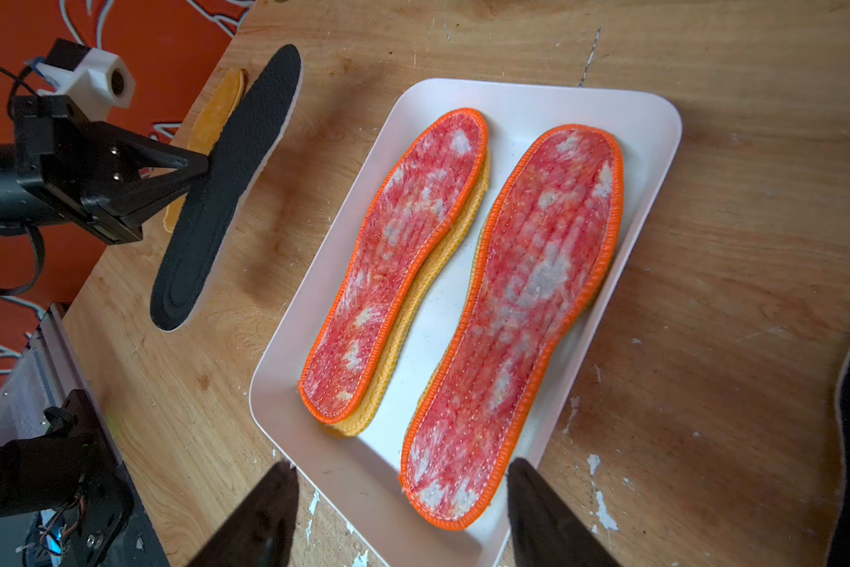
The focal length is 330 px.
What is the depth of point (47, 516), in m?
0.353
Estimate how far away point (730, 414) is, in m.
0.160
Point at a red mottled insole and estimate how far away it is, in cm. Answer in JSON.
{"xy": [546, 253], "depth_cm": 20.1}
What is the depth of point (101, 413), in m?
0.382
